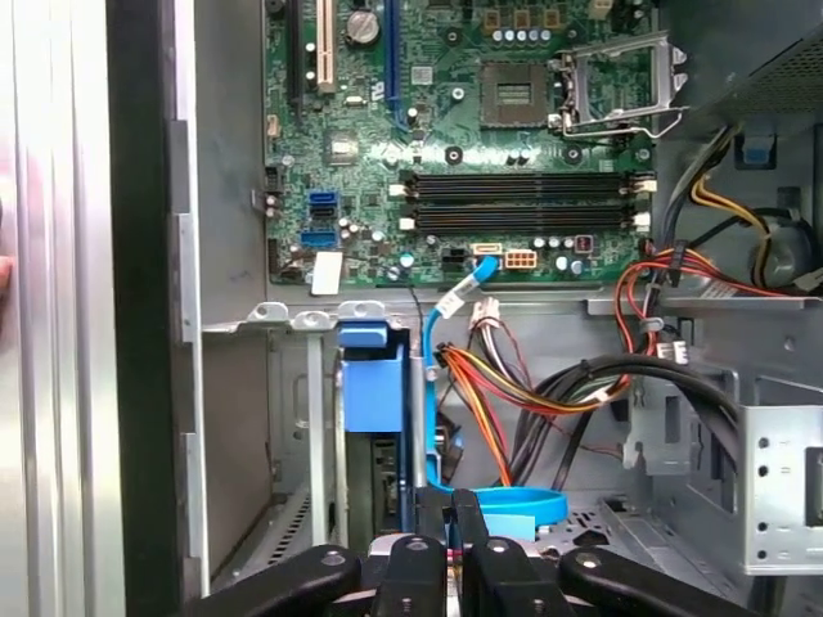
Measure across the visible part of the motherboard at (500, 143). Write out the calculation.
Actual size ≈ 24.6 cm
Opposite edges: (266, 143), (652, 143)
Size in pixels = 652 − 266 = 386 px
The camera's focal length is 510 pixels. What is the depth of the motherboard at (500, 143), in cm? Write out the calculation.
Distance = focal length × actual size / size in pixels = 510 × 24.6 / 386 = 32.5 cm
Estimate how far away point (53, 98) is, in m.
0.346
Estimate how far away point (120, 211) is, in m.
0.171
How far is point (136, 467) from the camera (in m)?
0.173
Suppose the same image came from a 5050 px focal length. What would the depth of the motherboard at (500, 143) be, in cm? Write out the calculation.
Distance = focal length × actual size / size in pixels = 5050 × 24.6 / 386 = 321.8 cm
